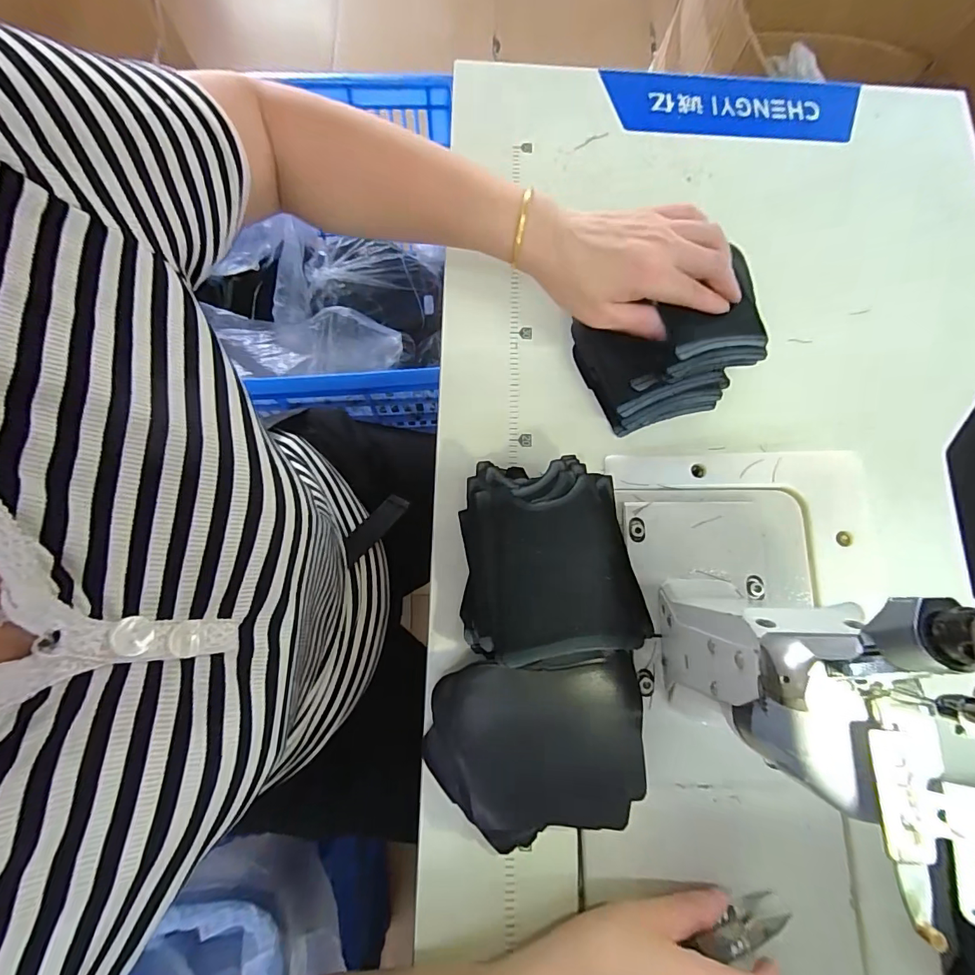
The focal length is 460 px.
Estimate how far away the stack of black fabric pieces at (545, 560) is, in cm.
33.9
